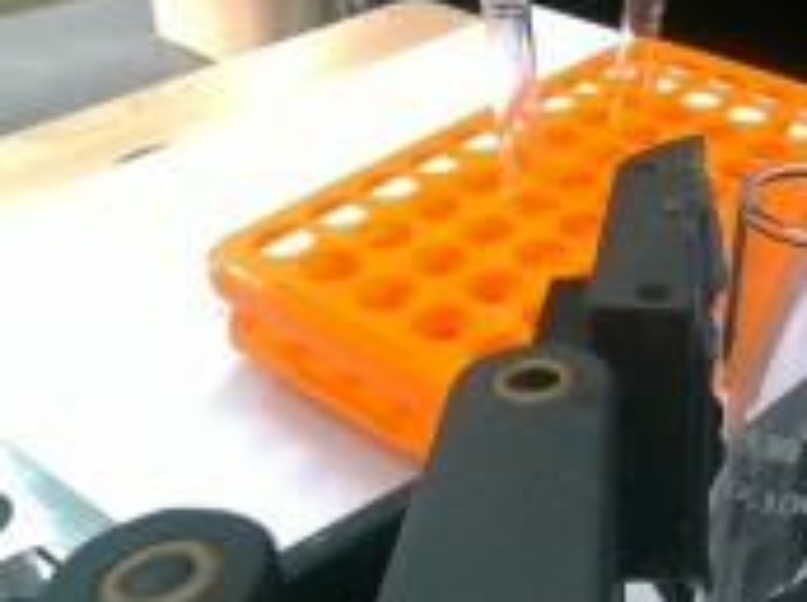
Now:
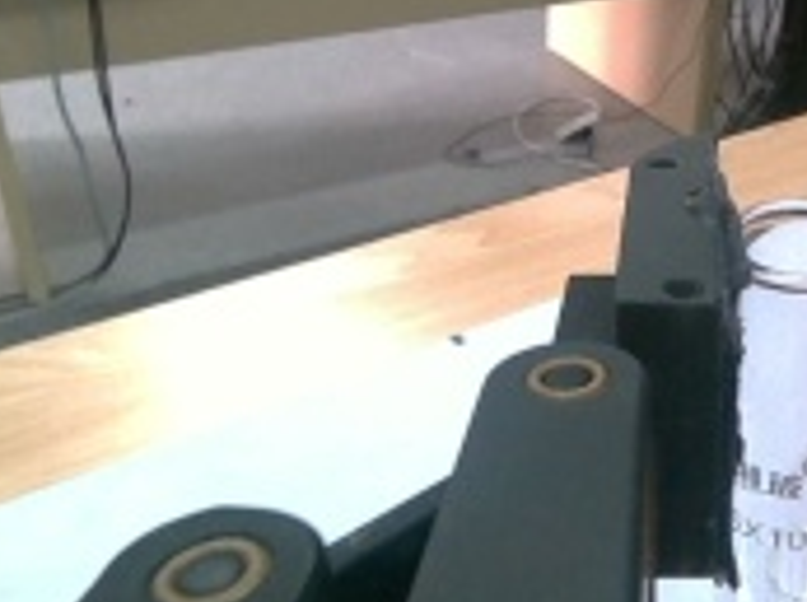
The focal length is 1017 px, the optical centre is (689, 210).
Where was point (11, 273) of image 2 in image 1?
out of view
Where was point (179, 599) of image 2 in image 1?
on the gripper
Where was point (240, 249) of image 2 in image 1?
out of view
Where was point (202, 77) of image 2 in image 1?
out of view
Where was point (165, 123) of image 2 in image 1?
out of view
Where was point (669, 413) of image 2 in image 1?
on the gripper
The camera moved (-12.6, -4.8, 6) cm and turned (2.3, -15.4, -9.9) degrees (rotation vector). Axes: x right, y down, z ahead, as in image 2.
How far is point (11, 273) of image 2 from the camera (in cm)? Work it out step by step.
Same point in image 1: out of view, so can't triangulate
Estimated depth ≈ 147.9 cm
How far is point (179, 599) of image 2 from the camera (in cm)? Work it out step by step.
Same point in image 1: it moves with the camera, so can't triangulate
Estimated depth ≈ 5.5 cm
